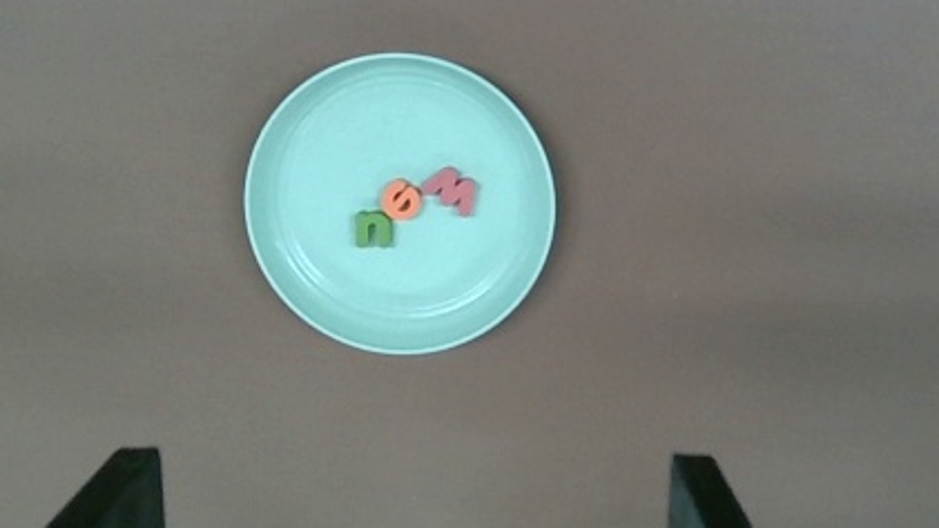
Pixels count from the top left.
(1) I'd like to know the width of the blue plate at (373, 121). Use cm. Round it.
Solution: approx. 20 centimeters
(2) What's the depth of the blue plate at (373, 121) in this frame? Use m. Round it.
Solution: approx. 0.56 meters
